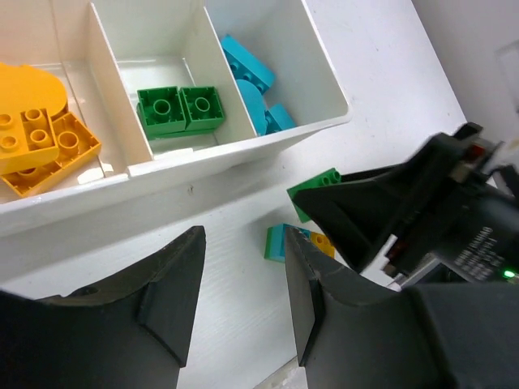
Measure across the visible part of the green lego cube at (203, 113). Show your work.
Actual span ≈ 3.5 cm
Opposite edges: (200, 87), (205, 129)
Apparent span = √((205 - 200)² + (129 - 87)²) = 42 px
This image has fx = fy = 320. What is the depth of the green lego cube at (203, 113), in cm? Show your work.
Distance = focal length × actual span / apparent span = 320 × 3.5 / 42 = 26.7 cm
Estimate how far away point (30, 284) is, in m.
0.214
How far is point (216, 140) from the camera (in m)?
0.304
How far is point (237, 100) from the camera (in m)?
0.258
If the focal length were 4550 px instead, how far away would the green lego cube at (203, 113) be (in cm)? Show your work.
Distance = focal length × actual span / apparent span = 4550 × 3.5 / 42 = 379.2 cm
